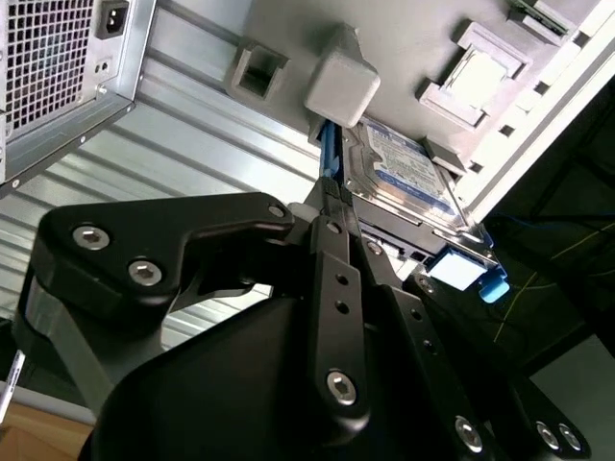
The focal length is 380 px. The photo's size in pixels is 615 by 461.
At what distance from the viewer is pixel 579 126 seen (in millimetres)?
1083

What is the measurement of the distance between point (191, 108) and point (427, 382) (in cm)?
31.4

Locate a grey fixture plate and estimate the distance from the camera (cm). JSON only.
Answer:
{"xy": [404, 49], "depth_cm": 28.7}

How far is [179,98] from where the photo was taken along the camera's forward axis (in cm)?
32.5

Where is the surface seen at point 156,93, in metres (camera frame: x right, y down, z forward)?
(-0.128, -0.116, 0.323)

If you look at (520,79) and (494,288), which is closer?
(494,288)

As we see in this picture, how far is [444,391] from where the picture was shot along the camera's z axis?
2.91 inches

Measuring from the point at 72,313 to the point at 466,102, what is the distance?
30.2 cm

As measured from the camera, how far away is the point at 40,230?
0.229ft

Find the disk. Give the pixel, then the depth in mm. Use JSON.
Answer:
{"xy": [408, 168], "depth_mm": 258}

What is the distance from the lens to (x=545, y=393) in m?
1.639

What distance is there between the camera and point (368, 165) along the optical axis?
22.6 cm

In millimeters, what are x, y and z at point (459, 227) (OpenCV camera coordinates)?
(90, -1, 222)

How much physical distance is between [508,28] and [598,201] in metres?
1.218

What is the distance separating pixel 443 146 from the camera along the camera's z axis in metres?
0.327

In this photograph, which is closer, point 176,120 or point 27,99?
point 27,99

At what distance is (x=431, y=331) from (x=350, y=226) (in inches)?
2.40

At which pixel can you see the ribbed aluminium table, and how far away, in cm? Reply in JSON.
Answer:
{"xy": [212, 144], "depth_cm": 34.7}

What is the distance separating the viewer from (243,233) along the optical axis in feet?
0.341

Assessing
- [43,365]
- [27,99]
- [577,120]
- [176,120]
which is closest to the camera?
[43,365]
